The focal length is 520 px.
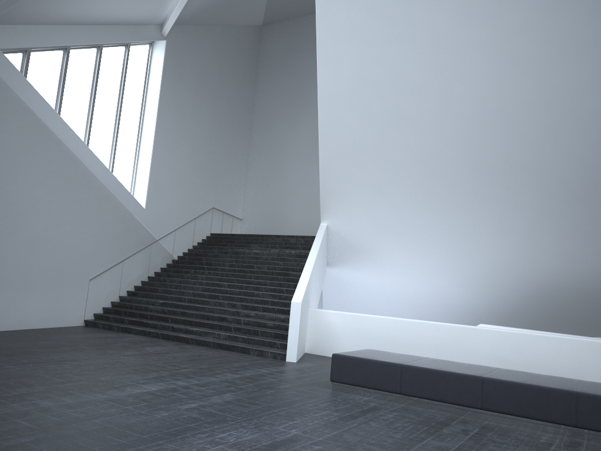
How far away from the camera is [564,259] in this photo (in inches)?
489

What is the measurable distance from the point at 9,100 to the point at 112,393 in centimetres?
814

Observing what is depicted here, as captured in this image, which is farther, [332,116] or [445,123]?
[332,116]

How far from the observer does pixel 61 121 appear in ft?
43.4

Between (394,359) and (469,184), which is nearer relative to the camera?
(394,359)

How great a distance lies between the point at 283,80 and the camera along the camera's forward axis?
25459mm

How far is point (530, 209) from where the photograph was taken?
12.0 meters

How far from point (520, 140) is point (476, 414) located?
6.24 meters

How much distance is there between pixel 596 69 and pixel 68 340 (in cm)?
1164

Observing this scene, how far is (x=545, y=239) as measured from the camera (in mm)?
12331

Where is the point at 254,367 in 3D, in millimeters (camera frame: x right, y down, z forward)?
(-868, 2671, 9809)

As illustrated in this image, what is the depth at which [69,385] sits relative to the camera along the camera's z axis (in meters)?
6.87

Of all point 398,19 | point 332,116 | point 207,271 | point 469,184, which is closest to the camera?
point 398,19

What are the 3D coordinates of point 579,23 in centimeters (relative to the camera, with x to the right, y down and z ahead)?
(474, -342, 884)

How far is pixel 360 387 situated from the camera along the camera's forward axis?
796 cm

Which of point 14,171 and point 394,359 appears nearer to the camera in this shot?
point 394,359

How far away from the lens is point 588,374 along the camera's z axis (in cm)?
970

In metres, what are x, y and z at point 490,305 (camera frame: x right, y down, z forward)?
(5.51, 2.30, 15.05)

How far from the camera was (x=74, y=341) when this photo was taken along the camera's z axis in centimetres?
1112

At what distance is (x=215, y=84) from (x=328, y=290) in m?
9.73

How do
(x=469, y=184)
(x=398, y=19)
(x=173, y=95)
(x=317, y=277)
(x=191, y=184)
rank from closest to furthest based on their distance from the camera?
(x=398, y=19) → (x=469, y=184) → (x=317, y=277) → (x=173, y=95) → (x=191, y=184)

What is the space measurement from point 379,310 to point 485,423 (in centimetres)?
1191

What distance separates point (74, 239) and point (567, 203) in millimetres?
12177
